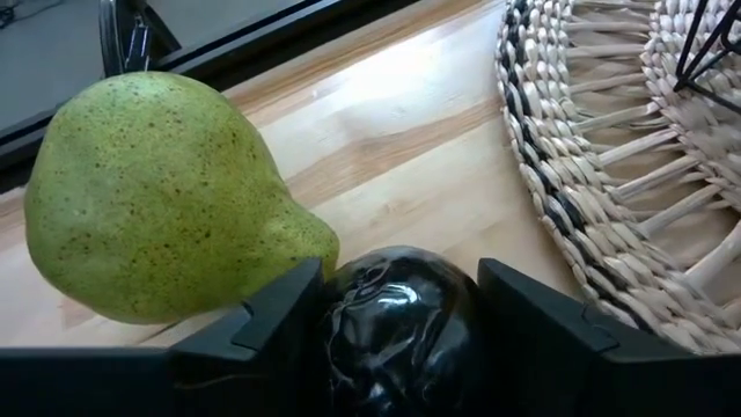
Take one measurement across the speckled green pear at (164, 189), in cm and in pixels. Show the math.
Real size ≈ 7.2 cm
Endpoints: (126, 76), (205, 310)
Apparent size = √((205 - 126)² + (310 - 76)²) = 247 px
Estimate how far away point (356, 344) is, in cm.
7.8
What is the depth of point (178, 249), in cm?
10.1
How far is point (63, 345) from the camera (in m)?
0.151
